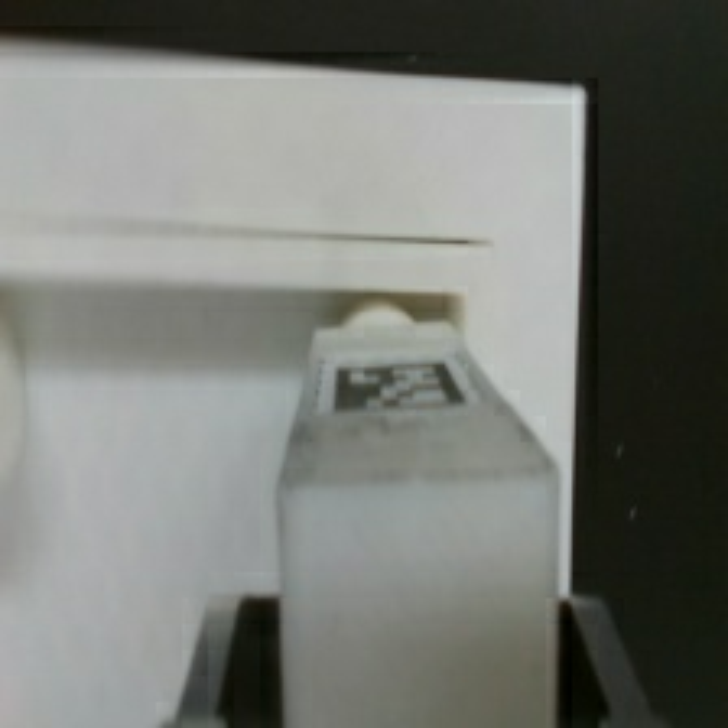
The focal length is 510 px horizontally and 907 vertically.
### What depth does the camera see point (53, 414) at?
5.8 inches

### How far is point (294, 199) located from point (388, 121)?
0.9 inches

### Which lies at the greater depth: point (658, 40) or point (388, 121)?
point (658, 40)

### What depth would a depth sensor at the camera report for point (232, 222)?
4.6 inches

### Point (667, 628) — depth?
6.3 inches

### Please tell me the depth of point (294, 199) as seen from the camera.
4.6 inches

